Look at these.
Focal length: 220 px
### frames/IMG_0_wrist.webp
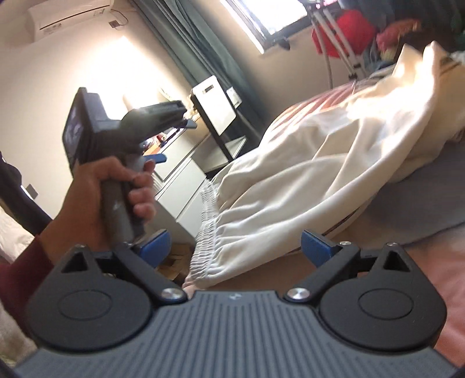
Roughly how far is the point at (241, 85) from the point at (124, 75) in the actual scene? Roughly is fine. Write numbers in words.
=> Three feet.
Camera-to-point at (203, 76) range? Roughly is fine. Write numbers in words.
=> Six feet.
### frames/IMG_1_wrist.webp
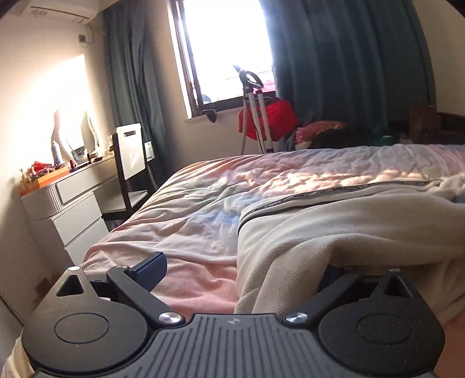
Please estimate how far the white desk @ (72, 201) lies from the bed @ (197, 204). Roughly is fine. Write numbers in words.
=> Three feet.
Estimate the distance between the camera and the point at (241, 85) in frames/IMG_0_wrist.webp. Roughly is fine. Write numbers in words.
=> Six feet.
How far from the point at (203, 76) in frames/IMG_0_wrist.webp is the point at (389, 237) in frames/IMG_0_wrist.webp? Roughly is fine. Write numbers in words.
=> Six feet.
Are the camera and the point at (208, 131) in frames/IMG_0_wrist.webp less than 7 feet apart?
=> Yes.
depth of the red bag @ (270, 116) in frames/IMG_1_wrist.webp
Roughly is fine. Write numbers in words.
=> Four feet.
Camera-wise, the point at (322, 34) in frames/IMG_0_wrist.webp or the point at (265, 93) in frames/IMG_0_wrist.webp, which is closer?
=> The point at (322, 34) in frames/IMG_0_wrist.webp.
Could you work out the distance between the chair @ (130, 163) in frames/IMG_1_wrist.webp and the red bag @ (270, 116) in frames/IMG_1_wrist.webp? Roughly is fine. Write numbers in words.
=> Three feet.
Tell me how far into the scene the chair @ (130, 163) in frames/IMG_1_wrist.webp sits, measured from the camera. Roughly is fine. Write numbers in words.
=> Four feet.
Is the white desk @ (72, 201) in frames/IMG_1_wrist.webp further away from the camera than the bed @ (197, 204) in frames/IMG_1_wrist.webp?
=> Yes.
